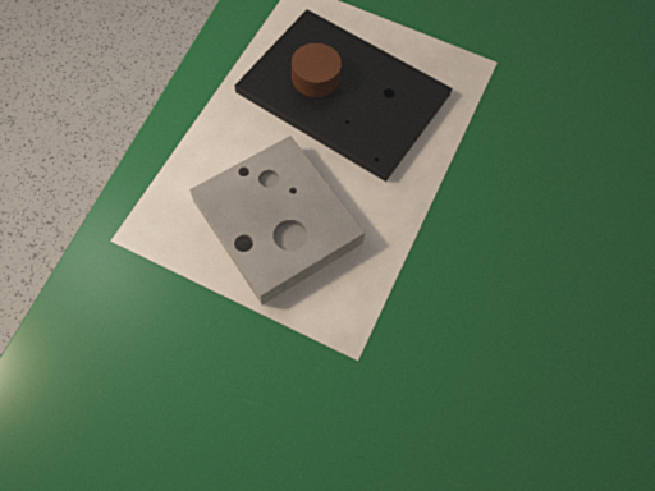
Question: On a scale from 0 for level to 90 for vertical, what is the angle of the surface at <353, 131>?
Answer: 1°

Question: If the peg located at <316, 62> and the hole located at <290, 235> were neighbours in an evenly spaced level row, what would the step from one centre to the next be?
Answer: 19.0 cm

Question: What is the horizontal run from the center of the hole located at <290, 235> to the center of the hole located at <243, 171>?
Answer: 8.0 cm

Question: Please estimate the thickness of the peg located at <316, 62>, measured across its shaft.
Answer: 5.1 cm

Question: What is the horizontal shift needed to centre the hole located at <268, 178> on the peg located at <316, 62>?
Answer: 13.8 cm

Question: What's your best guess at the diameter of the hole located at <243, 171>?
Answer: 1.1 cm

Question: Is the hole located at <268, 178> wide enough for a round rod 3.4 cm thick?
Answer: no

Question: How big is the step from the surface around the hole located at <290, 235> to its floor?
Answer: 0.8 cm

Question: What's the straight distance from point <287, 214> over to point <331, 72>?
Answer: 16.2 cm

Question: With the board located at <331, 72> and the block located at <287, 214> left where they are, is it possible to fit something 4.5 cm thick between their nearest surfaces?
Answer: no

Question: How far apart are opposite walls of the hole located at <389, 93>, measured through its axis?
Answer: 1.3 cm

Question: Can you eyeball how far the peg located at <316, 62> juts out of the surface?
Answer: 2.4 cm

